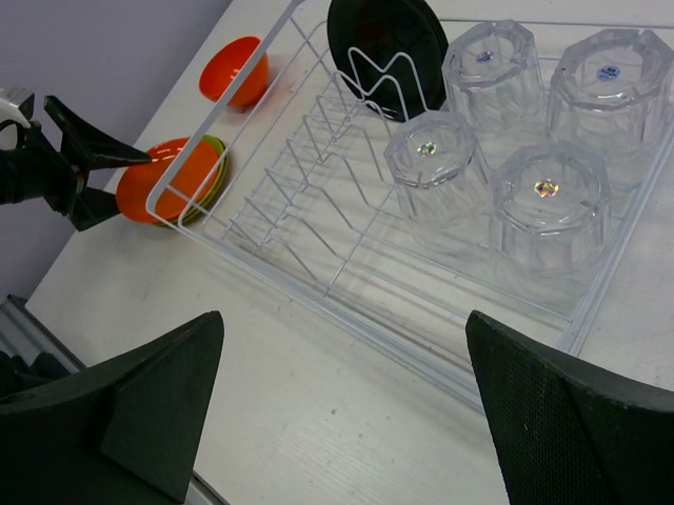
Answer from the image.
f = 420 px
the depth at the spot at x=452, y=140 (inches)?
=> 11.3 inches.
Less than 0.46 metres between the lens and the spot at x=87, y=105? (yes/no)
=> No.
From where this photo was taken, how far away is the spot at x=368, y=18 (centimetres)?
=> 39.1 centimetres.
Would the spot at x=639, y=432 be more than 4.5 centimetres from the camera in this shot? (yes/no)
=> Yes.
